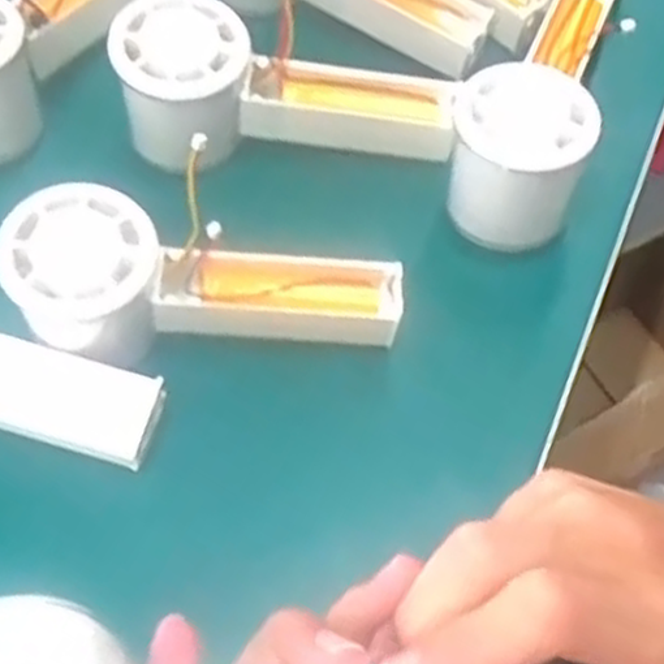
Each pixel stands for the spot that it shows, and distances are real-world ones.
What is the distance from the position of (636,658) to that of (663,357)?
104.0 centimetres

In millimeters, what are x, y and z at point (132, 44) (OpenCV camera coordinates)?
(-83, -119, 403)

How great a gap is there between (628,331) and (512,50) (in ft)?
2.611

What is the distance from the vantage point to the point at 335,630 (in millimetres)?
250

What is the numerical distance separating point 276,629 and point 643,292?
3.289 ft

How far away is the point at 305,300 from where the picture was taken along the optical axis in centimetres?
37.9

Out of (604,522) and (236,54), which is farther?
(236,54)

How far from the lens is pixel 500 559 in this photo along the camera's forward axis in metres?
0.235

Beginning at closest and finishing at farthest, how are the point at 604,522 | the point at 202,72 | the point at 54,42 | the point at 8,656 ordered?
the point at 8,656 → the point at 604,522 → the point at 202,72 → the point at 54,42

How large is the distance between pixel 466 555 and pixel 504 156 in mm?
188

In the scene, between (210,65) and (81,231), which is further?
(210,65)

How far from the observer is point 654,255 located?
1107 millimetres

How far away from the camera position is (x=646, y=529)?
0.862 feet

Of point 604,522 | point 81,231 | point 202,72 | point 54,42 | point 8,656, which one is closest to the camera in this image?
point 8,656

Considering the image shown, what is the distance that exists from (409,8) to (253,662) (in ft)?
1.054

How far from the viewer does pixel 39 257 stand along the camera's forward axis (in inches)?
14.01

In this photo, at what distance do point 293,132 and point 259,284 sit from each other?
89mm

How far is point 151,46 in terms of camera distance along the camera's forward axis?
0.403m

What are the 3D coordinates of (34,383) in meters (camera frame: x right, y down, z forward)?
(-0.112, 0.019, 0.367)

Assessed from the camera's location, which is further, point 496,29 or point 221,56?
point 496,29

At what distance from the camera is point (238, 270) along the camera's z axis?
0.383 m

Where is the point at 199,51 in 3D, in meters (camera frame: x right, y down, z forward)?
(-0.055, -0.116, 0.401)

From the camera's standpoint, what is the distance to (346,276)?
0.384 meters
